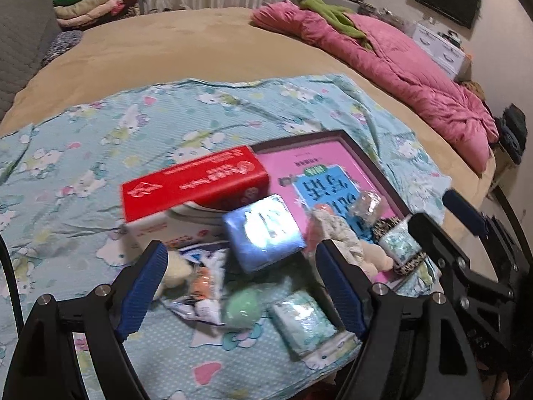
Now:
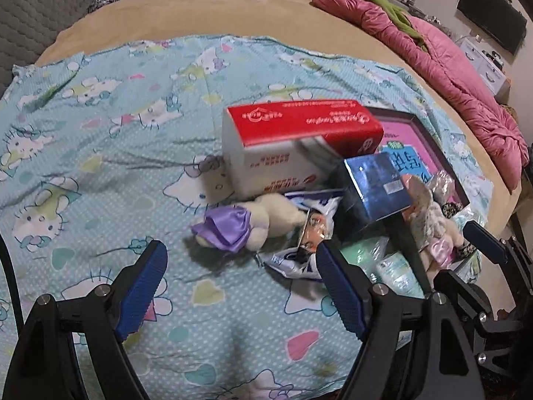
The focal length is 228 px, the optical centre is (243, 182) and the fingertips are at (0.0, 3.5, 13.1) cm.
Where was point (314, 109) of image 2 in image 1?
[195, 170]
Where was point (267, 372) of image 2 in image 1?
[180, 392]
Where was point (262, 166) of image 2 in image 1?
[148, 234]
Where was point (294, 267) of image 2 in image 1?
[190, 311]
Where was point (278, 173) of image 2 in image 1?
[167, 235]
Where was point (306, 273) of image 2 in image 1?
[196, 317]
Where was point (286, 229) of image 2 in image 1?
[175, 282]
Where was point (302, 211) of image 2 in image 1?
[191, 265]
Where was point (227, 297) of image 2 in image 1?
[144, 334]
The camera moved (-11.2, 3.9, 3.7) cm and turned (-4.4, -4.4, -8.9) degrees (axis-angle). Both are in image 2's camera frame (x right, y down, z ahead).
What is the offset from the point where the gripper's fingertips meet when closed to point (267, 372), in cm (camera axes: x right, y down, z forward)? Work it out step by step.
Match in image 1: (180, 392)
Lens distortion: too large to triangulate
Depth ≈ 15.0 cm
Right of the camera ≈ 2.2 cm
Down from the camera ≈ 17.0 cm
From the fingertips = (right, down, depth) - fingertips = (2.2, 17.0, 15.0) - (0.0, 3.5, 13.1) = (2.2, 13.5, 1.9) cm
If I closed now, would that point be between the fingertips? no
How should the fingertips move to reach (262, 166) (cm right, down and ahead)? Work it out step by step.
Match in image 1: (148, 234)
Lens distortion: too large to triangulate
Depth ≈ 20.8 cm
Right of the camera = (x - centre x) * depth / focal length = (262 - 243) * 20.8 / 228 = 1.7 cm
Down from the camera = (y - centre y) * depth / focal length = (166 - 182) * 20.8 / 228 = -1.5 cm
From the fingertips = (right, down, depth) - fingertips = (1.7, -1.5, 20.8) - (0.0, 3.5, 13.1) = (1.7, -5.0, 7.7) cm
If I closed now, would that point be between the fingertips? no
